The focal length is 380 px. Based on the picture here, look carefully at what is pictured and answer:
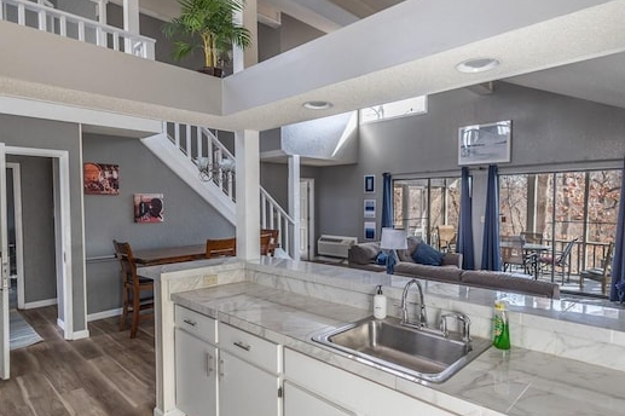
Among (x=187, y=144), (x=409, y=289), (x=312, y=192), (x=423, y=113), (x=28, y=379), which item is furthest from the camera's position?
(x=312, y=192)

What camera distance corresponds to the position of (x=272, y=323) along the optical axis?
2.04m

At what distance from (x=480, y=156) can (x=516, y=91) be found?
1365 mm

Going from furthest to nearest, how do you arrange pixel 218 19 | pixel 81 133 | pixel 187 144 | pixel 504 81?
pixel 504 81, pixel 187 144, pixel 81 133, pixel 218 19

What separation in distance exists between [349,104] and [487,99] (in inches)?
255

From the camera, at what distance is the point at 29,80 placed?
1857mm

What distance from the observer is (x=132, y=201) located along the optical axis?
209 inches

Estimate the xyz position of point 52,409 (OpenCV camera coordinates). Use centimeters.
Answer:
(-197, 153, 285)

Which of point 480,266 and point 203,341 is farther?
point 480,266

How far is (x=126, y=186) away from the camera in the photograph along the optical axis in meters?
5.26

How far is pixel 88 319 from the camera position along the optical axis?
16.1 feet

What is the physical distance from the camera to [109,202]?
16.8ft

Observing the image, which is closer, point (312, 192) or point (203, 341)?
point (203, 341)

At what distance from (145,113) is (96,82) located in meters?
0.45

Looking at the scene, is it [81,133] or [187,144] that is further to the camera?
[187,144]

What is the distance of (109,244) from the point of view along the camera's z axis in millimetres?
5135

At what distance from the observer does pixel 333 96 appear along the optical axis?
2.10 m

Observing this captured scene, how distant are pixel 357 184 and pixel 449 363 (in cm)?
816

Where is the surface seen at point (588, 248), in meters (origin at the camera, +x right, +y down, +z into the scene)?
(4.93, 0.72, 6.68)

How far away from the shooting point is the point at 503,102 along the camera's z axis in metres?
7.41

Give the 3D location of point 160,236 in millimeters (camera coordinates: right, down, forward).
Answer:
(-2239, 418, 5557)

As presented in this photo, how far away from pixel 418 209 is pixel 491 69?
7521mm

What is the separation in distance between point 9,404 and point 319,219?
325 inches
